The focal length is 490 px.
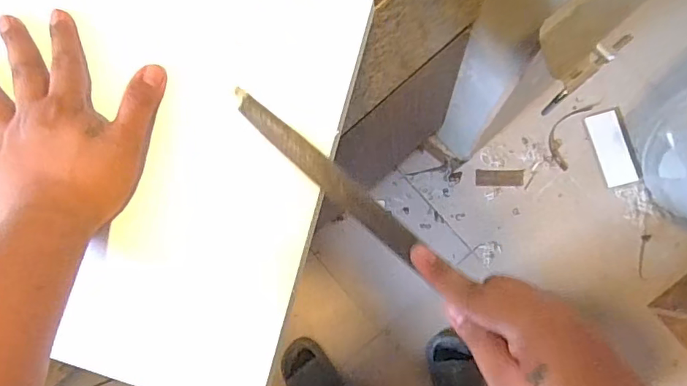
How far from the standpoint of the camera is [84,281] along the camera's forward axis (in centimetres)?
33.5

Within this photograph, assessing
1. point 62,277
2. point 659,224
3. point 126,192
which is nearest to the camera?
point 62,277

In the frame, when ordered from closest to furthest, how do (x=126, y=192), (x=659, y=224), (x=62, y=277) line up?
(x=62, y=277) → (x=126, y=192) → (x=659, y=224)

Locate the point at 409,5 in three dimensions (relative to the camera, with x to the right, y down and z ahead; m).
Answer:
(0.062, -0.175, 0.460)

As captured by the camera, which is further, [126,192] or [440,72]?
[440,72]

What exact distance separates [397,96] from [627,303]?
0.739m

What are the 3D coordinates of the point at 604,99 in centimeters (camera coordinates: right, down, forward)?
(64.0, -23.0, 120.8)

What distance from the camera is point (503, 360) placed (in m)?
0.301

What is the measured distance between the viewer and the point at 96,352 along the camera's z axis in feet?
1.071

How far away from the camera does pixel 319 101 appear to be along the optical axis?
0.355m

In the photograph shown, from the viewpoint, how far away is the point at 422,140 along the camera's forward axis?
4.040ft

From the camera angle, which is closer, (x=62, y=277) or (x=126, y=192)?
(x=62, y=277)

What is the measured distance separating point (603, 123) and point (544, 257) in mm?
362

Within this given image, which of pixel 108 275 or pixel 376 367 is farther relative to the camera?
pixel 376 367

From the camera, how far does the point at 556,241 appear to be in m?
1.225

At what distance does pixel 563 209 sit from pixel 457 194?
0.263 m

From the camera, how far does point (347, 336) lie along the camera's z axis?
1249 mm

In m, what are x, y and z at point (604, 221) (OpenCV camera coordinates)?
(0.640, 0.069, 1.210)

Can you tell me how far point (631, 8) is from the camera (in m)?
1.322

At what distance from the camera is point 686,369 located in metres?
1.135

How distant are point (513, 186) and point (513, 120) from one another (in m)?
0.164

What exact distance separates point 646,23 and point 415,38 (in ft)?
3.687

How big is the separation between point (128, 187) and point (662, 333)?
1.243 metres
